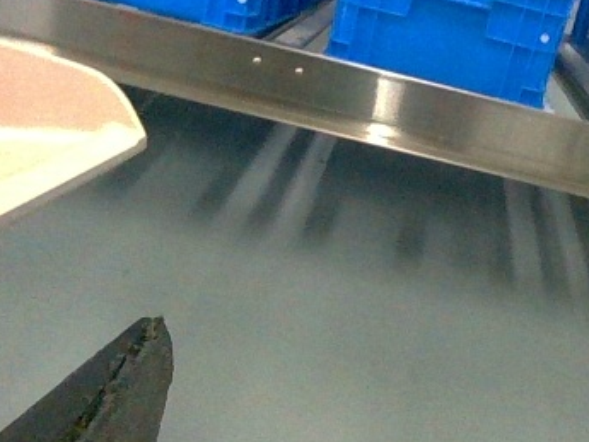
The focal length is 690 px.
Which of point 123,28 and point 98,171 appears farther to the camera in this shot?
point 123,28

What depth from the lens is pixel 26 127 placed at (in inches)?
12.99

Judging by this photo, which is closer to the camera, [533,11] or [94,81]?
[94,81]

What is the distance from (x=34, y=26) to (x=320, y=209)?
54.8 cm

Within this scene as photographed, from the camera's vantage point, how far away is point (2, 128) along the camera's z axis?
0.331 m

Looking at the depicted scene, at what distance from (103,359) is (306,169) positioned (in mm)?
1268

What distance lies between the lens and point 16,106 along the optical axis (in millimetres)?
330

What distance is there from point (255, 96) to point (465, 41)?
285 millimetres

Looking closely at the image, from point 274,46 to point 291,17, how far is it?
1.103 ft

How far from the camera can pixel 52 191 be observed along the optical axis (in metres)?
0.286

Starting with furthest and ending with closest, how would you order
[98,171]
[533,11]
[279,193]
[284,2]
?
[279,193]
[284,2]
[533,11]
[98,171]

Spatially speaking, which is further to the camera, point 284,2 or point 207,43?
point 284,2

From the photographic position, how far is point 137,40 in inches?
35.27

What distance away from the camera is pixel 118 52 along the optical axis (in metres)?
0.908

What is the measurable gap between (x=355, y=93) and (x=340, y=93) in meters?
0.020

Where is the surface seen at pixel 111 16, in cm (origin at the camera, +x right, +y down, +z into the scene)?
(-23.0, -26.2, 88.8)

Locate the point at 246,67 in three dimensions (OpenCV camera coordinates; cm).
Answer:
(-6.0, -19.9, 88.3)

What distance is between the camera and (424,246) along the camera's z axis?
3.871 ft

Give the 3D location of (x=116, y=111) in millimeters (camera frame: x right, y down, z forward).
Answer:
(-81, -51, 326)

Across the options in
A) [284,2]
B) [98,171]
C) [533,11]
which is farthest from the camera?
[284,2]

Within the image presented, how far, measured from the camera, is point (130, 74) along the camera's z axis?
910 mm

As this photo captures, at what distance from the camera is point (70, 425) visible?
8.0cm
